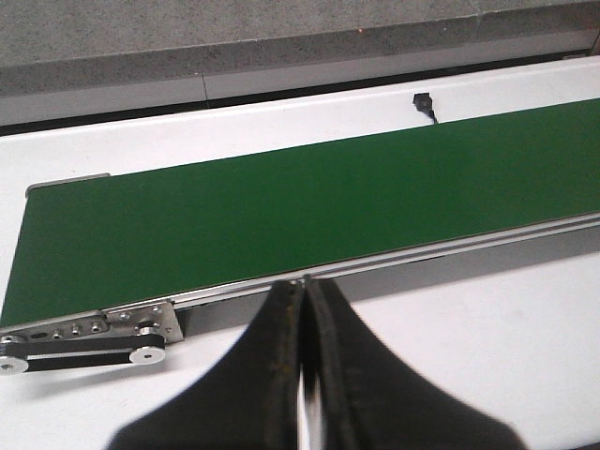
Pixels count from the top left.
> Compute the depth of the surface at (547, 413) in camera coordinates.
367mm.
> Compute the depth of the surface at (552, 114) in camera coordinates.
497mm.
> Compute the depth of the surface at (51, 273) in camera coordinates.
379mm.
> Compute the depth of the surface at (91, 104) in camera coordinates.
602mm.
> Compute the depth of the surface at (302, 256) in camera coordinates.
386mm.
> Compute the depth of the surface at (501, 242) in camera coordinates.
409mm.
